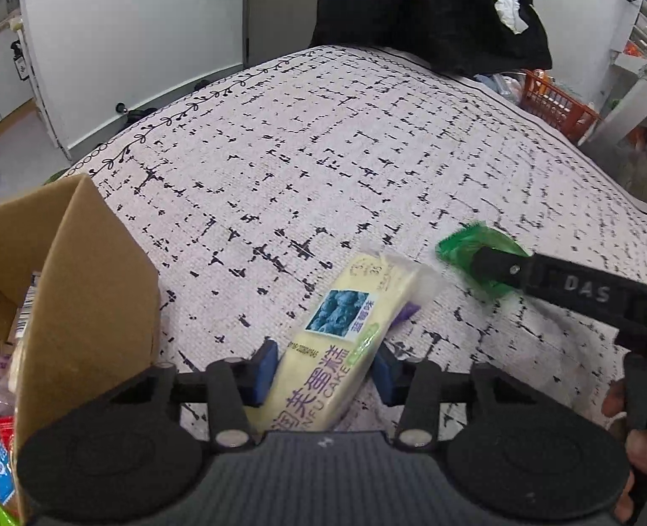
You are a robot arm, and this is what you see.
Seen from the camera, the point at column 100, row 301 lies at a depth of 9.6 centimeters.
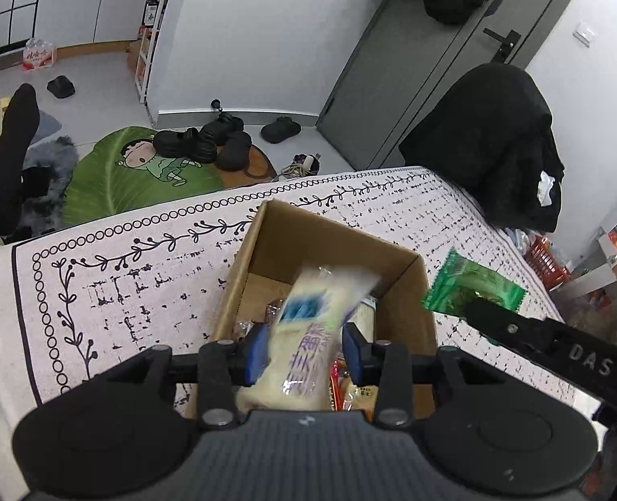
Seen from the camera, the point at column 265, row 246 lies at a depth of 26.8 centimeters.
